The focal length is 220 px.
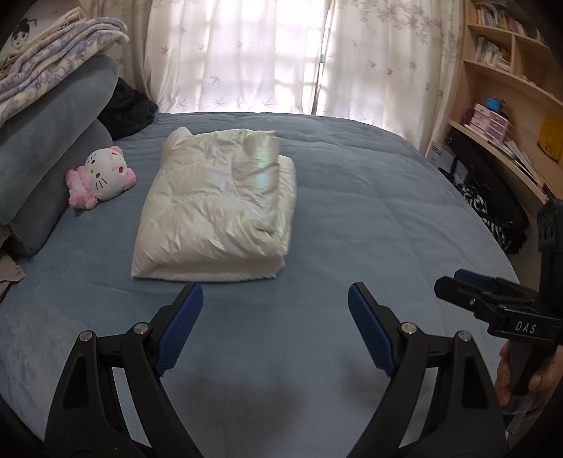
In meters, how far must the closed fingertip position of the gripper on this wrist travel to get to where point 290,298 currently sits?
0.28

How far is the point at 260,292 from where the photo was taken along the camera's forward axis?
396 mm

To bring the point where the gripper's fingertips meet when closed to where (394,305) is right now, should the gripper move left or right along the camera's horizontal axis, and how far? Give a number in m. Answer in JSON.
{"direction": "right", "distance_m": 0.243}

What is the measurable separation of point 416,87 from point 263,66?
1.21 meters

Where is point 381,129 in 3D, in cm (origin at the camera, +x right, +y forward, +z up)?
(77.9, 140.2, 72.9)

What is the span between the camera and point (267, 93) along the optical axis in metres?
1.34

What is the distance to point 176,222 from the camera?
339 millimetres

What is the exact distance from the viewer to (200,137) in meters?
0.44

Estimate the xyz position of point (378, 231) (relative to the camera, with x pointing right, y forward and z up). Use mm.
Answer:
(274, 555, -17)

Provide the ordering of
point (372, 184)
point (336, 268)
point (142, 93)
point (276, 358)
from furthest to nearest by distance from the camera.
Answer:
point (142, 93) > point (372, 184) > point (336, 268) > point (276, 358)

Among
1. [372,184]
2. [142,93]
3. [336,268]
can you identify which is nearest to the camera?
[336,268]

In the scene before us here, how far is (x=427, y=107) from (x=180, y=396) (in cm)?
213.3

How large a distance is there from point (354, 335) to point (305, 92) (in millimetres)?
1559

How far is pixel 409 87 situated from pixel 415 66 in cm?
20.1

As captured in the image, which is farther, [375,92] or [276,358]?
[375,92]

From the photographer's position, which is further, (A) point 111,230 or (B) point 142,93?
(B) point 142,93

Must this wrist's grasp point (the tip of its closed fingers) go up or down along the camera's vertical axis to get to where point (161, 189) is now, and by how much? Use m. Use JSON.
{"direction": "up", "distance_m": 0.107}

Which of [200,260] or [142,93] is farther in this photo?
[142,93]

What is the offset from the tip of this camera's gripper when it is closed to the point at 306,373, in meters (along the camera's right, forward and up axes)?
(0.044, 0.158, -0.201)

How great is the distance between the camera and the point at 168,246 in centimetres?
33.1

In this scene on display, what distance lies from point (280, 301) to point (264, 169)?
24.1 cm

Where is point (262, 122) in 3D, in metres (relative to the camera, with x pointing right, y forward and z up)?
(-0.092, 1.154, 0.593)

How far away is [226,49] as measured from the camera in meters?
1.11

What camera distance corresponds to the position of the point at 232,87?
1.28m

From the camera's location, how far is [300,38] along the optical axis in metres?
1.10

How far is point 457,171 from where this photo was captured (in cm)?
125.2

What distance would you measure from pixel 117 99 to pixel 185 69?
0.53 m
